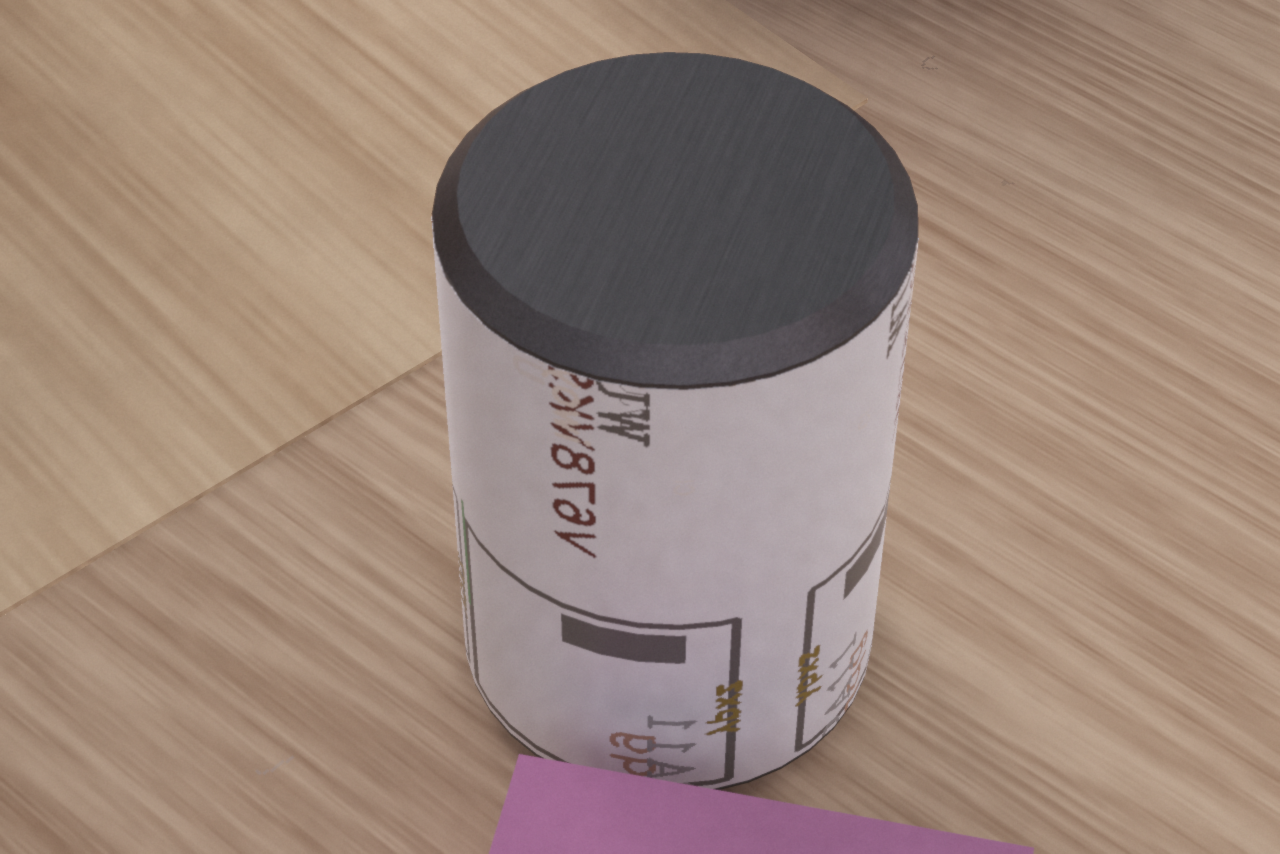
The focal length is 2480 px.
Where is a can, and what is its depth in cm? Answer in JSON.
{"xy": [672, 409], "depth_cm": 35.6}
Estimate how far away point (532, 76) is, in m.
0.563
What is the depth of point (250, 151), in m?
0.545
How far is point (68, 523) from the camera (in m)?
0.472
